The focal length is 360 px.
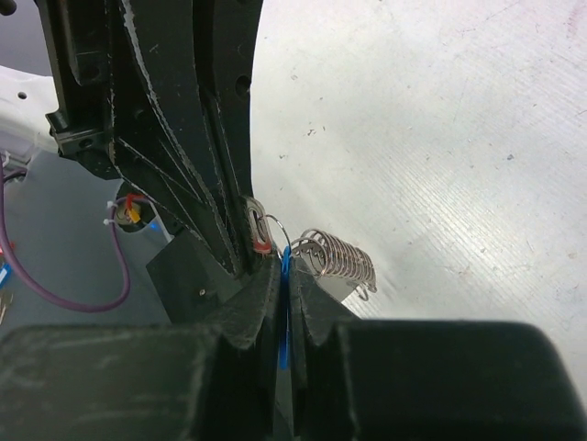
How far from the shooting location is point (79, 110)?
15.8cm

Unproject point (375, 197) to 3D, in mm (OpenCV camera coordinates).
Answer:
(83, -21, 358)

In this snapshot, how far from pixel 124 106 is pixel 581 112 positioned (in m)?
0.35

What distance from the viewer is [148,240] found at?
47.7 centimetres

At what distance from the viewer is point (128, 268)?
0.48 metres

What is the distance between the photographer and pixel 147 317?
1.462 ft

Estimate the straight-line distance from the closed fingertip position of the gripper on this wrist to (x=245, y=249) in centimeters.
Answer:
2.1

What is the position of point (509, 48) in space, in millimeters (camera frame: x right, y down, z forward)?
(207, -162, 339)

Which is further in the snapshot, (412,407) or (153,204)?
(153,204)

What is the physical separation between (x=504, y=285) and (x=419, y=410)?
1.022 feet

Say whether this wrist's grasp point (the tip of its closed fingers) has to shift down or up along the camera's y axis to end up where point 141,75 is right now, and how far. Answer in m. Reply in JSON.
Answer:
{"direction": "up", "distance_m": 0.065}

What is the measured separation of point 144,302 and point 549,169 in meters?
0.45

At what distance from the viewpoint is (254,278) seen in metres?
0.11

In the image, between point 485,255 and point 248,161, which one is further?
point 485,255

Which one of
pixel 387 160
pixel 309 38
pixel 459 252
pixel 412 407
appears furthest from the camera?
pixel 309 38

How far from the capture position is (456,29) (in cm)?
36.6

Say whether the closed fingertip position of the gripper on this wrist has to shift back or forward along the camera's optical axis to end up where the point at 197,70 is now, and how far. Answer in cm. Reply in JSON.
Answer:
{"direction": "back", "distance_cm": 1.9}

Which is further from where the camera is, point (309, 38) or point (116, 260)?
point (116, 260)

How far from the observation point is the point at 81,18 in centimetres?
11.2

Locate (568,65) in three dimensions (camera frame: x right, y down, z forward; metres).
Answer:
(0.242, -0.134, 0.313)

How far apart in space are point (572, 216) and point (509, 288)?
7.5 centimetres

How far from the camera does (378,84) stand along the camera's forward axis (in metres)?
0.39

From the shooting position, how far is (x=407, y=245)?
13.11 inches

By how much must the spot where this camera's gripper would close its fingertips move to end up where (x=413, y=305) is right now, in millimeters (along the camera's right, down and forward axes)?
(110, 57, 169)

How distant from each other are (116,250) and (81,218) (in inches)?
4.27

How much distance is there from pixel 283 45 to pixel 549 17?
284 millimetres

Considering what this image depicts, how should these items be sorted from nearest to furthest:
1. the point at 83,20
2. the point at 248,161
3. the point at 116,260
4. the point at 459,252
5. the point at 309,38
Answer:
the point at 83,20 < the point at 248,161 < the point at 459,252 < the point at 309,38 < the point at 116,260
